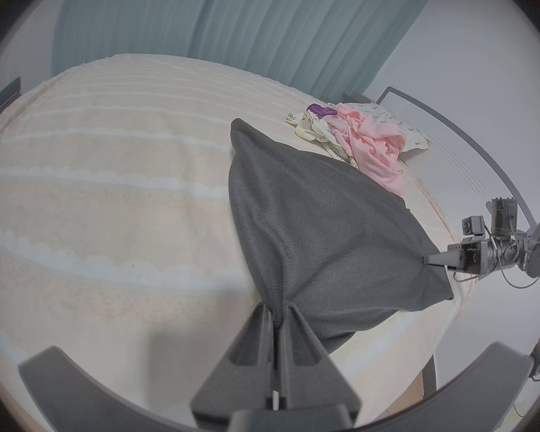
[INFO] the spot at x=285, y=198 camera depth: 13 cm.
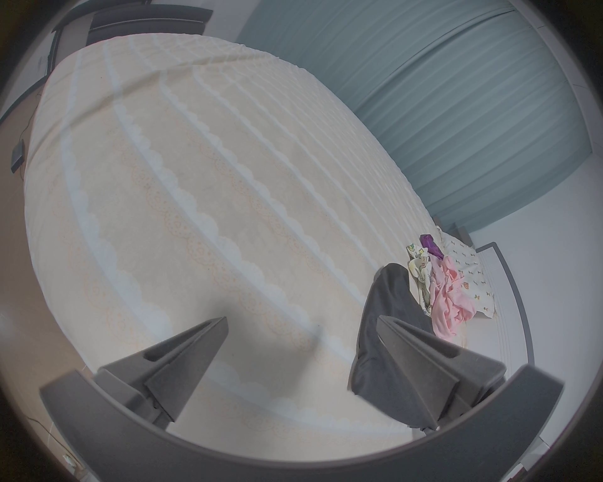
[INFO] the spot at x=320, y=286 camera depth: 17 cm.
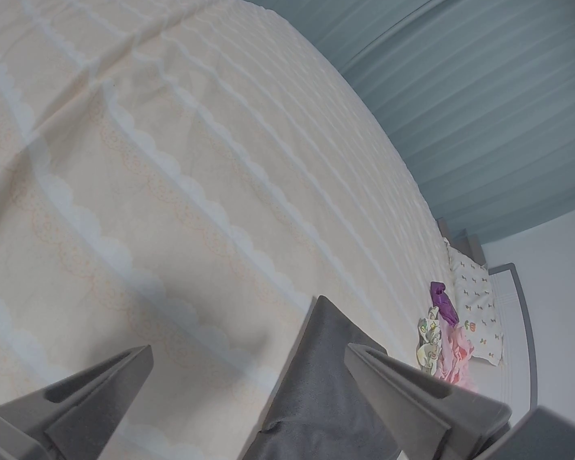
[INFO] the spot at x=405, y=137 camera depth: 126 cm.
